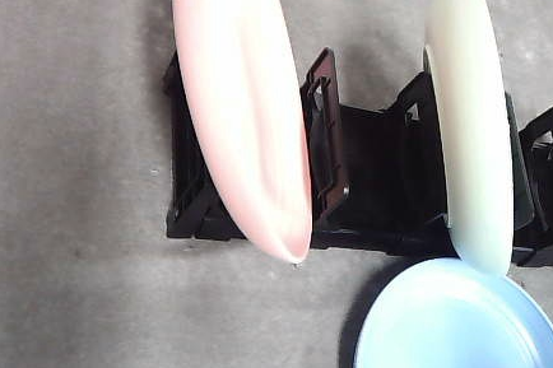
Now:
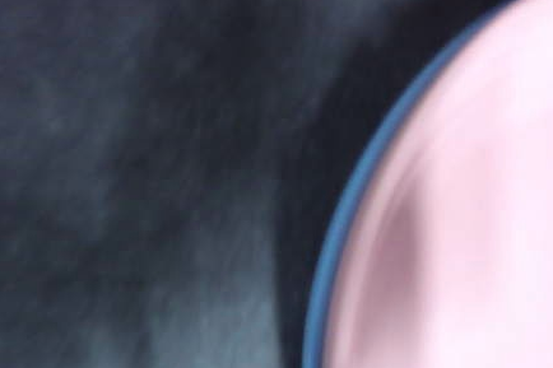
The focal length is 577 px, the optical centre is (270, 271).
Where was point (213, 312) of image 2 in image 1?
out of view
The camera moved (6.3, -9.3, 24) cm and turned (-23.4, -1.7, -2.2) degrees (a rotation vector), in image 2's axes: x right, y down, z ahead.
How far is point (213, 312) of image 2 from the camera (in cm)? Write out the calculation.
In image 1: out of view, so can't triangulate
Depth ≈ 14.6 cm
